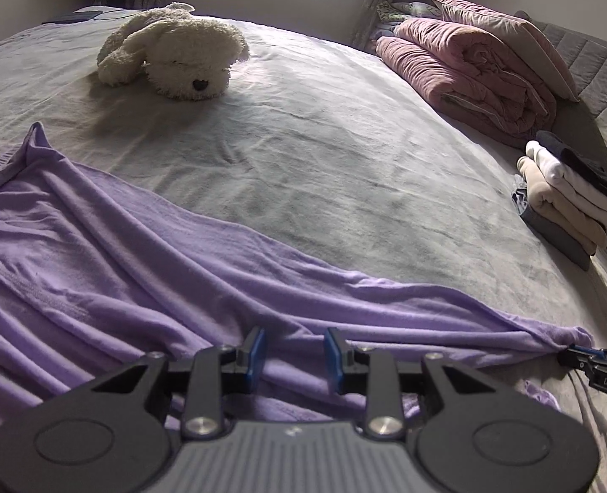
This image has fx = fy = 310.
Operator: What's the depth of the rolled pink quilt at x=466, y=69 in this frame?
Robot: 72.8 cm.
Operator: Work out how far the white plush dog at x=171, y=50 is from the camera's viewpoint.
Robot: 31.5 cm.
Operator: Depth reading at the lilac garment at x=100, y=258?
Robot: 15.9 cm.
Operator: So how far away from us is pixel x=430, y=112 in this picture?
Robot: 70.9 cm.
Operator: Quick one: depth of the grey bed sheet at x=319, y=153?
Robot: 34.5 cm.
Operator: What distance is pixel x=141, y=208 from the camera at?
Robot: 19.9 cm.
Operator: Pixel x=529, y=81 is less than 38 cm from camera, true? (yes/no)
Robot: No.
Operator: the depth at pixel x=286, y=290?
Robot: 18.9 cm.
